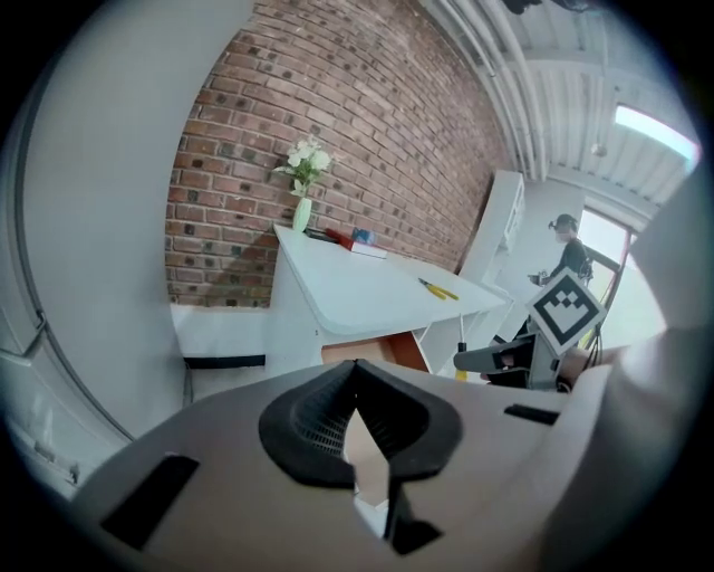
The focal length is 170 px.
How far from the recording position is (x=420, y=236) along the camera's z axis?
1.083 m

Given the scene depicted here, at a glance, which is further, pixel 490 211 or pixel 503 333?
pixel 503 333

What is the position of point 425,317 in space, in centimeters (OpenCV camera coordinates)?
(11.0, 5.6, 25.1)

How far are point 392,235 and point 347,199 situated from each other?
1.170ft

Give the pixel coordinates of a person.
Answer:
(572, 254)

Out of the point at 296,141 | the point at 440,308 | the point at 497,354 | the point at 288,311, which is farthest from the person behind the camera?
the point at 296,141

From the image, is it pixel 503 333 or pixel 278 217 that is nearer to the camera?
pixel 278 217

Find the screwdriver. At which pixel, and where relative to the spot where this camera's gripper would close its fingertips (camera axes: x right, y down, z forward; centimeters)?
[462, 348], offset (15.0, 4.4, 10.6)

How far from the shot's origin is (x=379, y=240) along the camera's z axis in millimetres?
915

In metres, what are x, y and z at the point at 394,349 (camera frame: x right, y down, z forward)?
(0.117, 0.204, 0.488)

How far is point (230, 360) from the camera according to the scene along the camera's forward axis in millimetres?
682

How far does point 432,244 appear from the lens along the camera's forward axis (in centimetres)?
120.1

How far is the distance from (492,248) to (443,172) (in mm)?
919

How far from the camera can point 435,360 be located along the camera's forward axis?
0.874 m

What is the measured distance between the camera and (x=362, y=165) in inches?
26.08

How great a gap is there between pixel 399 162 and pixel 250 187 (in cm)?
71.0

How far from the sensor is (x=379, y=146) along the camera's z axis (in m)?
0.655

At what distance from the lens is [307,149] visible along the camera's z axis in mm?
442

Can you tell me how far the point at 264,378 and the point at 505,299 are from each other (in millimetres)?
1883
